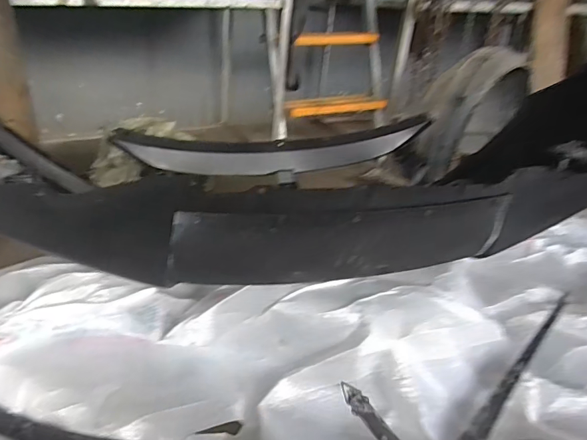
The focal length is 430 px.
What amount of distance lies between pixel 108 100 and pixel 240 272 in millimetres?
2045

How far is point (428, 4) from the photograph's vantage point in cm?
217.1

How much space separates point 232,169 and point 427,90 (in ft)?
4.20

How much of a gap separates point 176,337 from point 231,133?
1959 mm

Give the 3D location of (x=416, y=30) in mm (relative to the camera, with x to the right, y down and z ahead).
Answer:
(591, -937, 2251)

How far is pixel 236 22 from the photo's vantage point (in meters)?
2.46

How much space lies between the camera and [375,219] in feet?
3.22

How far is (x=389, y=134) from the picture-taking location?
4.895ft

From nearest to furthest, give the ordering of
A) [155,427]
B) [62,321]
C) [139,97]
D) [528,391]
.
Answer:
1. [155,427]
2. [62,321]
3. [528,391]
4. [139,97]

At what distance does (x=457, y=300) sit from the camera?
1.09 meters

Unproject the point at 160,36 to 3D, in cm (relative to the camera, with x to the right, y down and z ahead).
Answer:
(-78.0, -107.1, 243.8)

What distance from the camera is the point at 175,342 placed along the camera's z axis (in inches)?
41.45

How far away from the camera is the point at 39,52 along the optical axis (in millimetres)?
2124

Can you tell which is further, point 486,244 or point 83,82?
point 83,82

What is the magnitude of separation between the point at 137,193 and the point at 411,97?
191.8 cm

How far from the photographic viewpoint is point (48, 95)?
7.415 feet

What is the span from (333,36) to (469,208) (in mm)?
1864

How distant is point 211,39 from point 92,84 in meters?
0.76

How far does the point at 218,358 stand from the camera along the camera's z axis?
1.04m

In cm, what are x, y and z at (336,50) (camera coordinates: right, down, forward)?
(23.9, -101.3, 264.7)

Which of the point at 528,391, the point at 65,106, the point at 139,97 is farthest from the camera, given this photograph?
the point at 139,97

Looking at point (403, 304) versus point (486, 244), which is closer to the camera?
point (403, 304)
